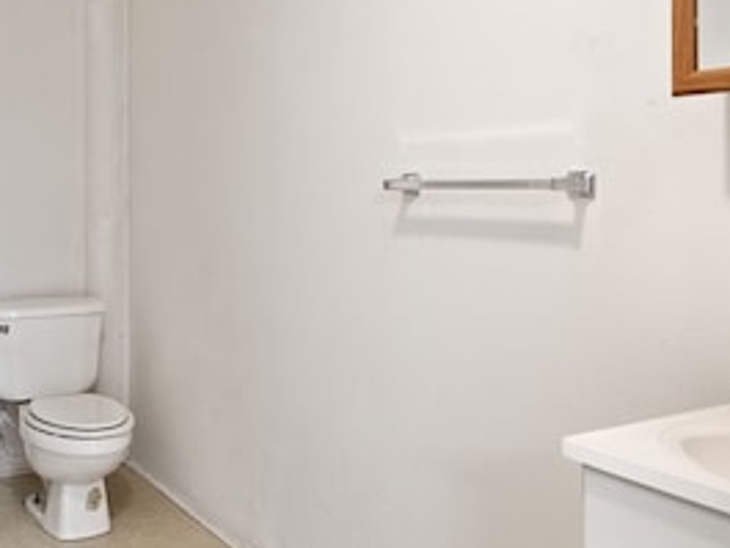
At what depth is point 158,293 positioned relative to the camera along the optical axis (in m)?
3.09

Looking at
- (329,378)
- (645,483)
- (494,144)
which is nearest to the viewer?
(645,483)

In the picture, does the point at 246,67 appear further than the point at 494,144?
Yes

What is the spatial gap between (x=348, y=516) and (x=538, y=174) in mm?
1029

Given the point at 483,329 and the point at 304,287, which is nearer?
the point at 483,329

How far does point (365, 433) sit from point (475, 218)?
64cm

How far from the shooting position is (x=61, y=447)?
8.20 feet

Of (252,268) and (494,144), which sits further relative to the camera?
(252,268)

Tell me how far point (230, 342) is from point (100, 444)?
1.67 feet

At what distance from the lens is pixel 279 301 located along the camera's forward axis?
2419 mm

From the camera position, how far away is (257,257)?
2.50m

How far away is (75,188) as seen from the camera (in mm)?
3216

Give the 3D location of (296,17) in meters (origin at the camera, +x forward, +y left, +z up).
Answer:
(2.26, 0.19, 0.71)

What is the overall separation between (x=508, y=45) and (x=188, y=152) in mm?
1420

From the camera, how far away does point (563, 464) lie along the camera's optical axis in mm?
1688

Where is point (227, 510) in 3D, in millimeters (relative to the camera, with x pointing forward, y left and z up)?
(2723, 456, -756)

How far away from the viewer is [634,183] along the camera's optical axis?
5.03 feet

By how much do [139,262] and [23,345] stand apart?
57 cm

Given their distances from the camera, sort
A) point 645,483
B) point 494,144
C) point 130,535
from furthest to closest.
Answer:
point 130,535, point 494,144, point 645,483

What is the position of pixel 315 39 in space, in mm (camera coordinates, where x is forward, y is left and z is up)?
(2197, 137, 623)

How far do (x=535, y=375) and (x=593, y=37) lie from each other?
2.10 feet

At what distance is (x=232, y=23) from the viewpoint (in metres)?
2.53

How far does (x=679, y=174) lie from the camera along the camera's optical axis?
57.8 inches
